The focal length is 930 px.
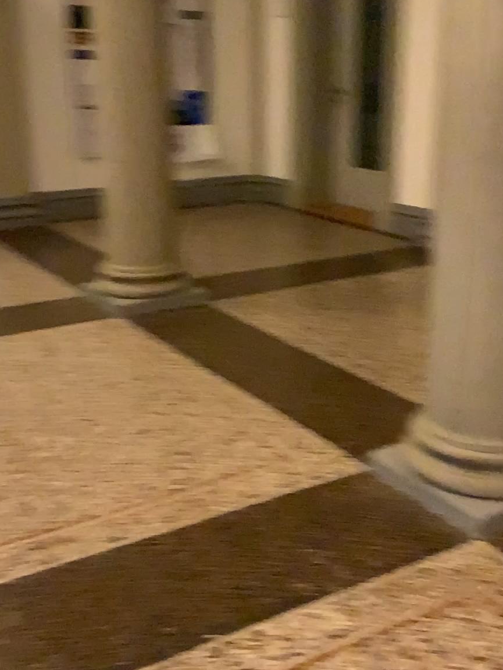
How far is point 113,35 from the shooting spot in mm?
4816

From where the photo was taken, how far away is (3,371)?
4.20 m

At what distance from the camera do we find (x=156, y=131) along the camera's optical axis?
4.89 m

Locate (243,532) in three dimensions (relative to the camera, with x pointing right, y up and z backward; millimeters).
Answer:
(-23, -599, -2835)

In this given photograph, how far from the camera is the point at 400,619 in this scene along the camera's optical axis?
2402 millimetres

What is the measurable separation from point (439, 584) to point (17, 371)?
2.33 m

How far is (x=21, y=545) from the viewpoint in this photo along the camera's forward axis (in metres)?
2.78

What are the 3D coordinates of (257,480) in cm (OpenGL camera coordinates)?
(2, -49, -316)

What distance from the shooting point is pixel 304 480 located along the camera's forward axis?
315cm

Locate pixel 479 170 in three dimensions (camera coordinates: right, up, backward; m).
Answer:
(0.66, 0.48, -2.66)

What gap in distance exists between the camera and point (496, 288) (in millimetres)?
2740

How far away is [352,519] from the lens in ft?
9.50

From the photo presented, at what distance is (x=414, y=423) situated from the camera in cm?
332
